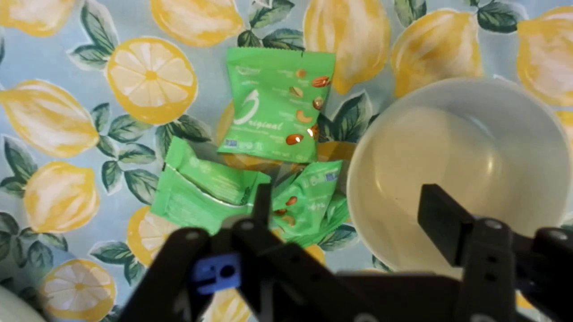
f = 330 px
Estimate how far the surface at 140,135 lies from the surface at 499,164 in the physical scene. No need to be exact. 309 millimeters
depth from camera for the surface at 106,257
No need to be exact. 339 millimeters
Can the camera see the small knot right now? no
